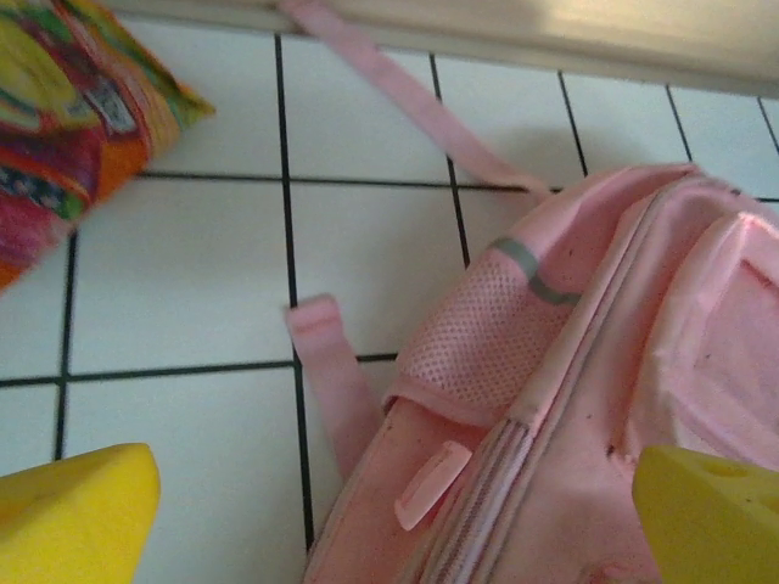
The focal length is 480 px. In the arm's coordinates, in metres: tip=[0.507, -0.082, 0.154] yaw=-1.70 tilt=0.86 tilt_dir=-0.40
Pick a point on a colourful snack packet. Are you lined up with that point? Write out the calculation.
Colourful snack packet: pixel (73, 122)
Spot straight below the gripper: (302, 474)
Offset right in the image ≈ -0.112 m
Offset up in the image ≈ 0.143 m
Image right, in the arm's axes = (cos(yaw), sin(yaw)) = (cos(-1.70), sin(-1.70)) = (-0.129, -0.992)
Image up, in the arm's axes = (-sin(yaw), cos(yaw)) = (0.992, -0.129)
Move = offset right · image right + offset up · image up = -0.112 · (-0.129, -0.992) + 0.143 · (0.992, -0.129) = (0.156, 0.093) m
Target = tip + move = (0.507, -0.082) + (0.156, 0.093) = (0.663, 0.011) m
Distance to move = √(0.156² + 0.093²) = 0.182 m
Lined up (within 0.02 m)? 0.182 ≥ 0.02, so no
